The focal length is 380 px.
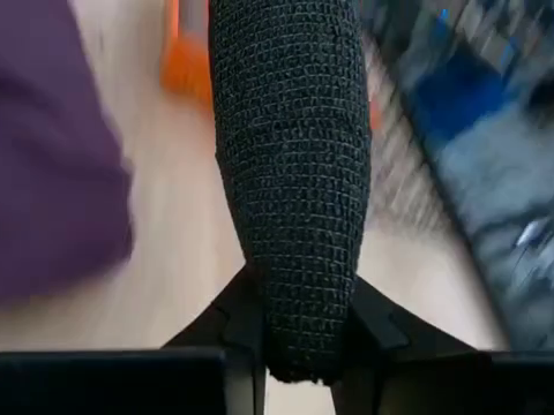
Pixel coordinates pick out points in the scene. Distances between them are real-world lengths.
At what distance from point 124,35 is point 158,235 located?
185mm

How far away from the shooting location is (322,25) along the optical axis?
80 mm

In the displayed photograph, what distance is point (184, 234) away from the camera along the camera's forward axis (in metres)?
0.235

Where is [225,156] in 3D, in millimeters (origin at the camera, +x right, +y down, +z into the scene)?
(-12, -12, 87)

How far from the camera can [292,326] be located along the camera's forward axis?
0.075m

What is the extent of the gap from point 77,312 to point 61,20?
151 mm

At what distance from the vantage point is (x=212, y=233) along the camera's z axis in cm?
24.9

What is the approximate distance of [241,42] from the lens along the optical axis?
0.273 feet

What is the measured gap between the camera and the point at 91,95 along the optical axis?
17.9cm

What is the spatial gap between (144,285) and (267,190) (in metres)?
0.149

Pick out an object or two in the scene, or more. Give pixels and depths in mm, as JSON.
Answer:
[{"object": "black roll", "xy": [285, 173], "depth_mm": 79}]

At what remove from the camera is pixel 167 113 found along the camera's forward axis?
0.928 feet

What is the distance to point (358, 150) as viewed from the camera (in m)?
0.082

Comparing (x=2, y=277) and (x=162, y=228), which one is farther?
(x=162, y=228)

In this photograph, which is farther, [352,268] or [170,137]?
[170,137]

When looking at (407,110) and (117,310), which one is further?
(407,110)

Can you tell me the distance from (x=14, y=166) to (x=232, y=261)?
14.5cm

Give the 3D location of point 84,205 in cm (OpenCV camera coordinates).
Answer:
(-7.9, -0.1, 14.7)
